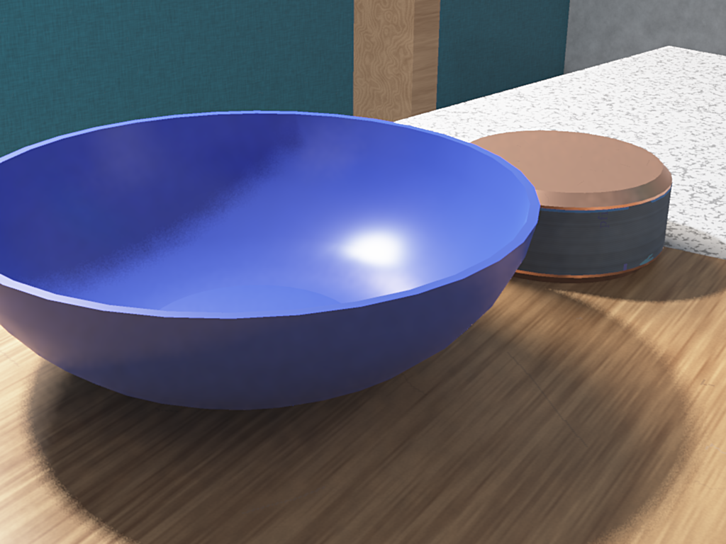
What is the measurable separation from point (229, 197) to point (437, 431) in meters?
0.144

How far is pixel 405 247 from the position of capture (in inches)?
15.12

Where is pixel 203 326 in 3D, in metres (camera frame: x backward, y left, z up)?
(-0.254, 0.037, -0.013)

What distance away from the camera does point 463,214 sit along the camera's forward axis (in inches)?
14.67

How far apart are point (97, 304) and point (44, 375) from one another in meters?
0.085

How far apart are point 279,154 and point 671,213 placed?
17.3 cm

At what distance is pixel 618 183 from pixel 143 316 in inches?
8.06

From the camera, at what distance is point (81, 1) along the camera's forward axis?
9.240ft

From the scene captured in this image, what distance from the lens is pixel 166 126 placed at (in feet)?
1.322

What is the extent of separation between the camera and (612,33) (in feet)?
13.820

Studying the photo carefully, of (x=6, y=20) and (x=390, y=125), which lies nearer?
(x=390, y=125)

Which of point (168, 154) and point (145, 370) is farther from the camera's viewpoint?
point (168, 154)

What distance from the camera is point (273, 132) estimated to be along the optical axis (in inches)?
16.20

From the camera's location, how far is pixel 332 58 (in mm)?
3498

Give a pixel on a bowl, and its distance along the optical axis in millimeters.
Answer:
(254, 251), 399 millimeters

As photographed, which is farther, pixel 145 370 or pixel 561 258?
pixel 561 258

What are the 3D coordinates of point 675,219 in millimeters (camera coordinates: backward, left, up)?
(-460, -131, 22)

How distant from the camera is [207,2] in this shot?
309.3 cm
